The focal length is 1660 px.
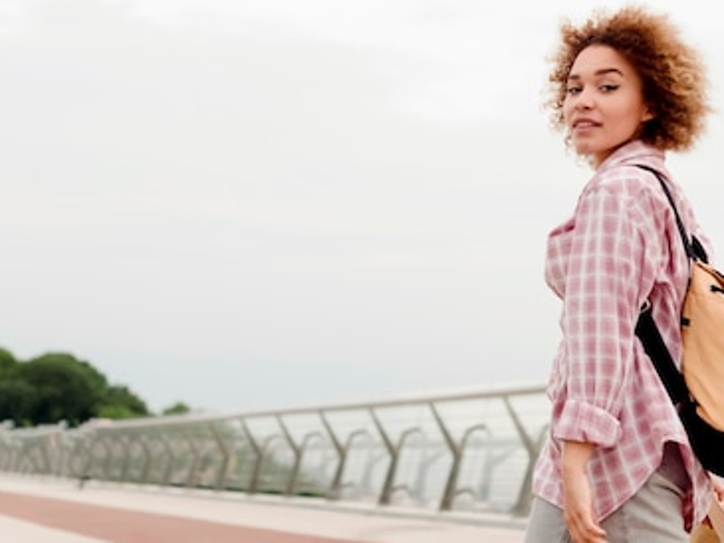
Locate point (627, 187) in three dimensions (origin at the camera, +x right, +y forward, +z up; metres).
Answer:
(0.44, 2.75, 0.14)

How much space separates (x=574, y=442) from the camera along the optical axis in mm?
2645

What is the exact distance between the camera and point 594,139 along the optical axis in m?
2.97

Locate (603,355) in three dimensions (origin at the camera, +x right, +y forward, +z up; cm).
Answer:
(39, 266, -14)

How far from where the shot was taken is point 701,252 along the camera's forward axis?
286 cm

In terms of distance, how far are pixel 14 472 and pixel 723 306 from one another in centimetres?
4221

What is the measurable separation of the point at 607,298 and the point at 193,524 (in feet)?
40.5

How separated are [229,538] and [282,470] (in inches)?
289

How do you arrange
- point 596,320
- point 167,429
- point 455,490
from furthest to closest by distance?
1. point 167,429
2. point 455,490
3. point 596,320

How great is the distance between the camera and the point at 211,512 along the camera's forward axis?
17340 millimetres

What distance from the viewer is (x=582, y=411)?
2.64m

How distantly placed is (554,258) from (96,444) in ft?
94.8

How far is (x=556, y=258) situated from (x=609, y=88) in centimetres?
35

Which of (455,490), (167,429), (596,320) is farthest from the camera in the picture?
(167,429)

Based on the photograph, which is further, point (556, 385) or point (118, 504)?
point (118, 504)

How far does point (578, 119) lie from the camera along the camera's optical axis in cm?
298

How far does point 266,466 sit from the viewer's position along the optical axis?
67.0 feet

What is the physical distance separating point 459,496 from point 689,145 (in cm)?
1231

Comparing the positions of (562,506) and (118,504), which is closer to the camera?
(562,506)

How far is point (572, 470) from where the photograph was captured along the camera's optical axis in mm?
2648

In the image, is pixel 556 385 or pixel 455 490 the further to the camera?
pixel 455 490

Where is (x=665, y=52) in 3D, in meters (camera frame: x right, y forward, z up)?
(0.54, 2.96, 0.39)

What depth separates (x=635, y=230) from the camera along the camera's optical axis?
2.71m
